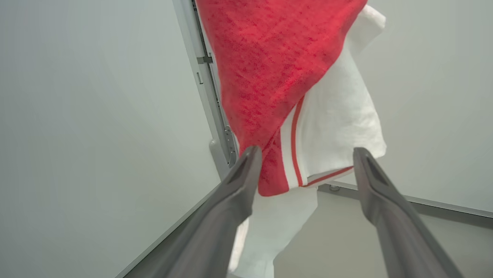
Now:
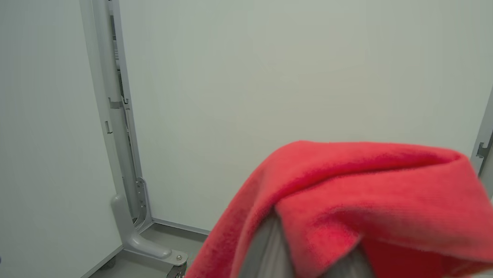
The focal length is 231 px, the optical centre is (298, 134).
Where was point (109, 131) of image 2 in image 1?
[200, 82]
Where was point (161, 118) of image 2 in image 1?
hidden
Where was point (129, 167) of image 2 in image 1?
[218, 117]
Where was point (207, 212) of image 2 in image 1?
hidden
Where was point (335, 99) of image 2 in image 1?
[423, 20]
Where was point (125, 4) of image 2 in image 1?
out of view
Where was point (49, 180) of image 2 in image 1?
[162, 124]
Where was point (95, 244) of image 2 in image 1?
[201, 180]
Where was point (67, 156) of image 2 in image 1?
[172, 104]
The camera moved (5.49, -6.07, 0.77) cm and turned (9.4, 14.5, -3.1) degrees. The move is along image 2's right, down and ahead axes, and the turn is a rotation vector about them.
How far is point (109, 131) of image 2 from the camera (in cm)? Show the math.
Same point in image 1: (200, 82)
Lens distortion: too large to triangulate
Depth by eye ≈ 60.1 cm
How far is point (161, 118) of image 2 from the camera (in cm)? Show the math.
Same point in image 1: hidden, so can't triangulate
Depth by eye ≈ 68.9 cm
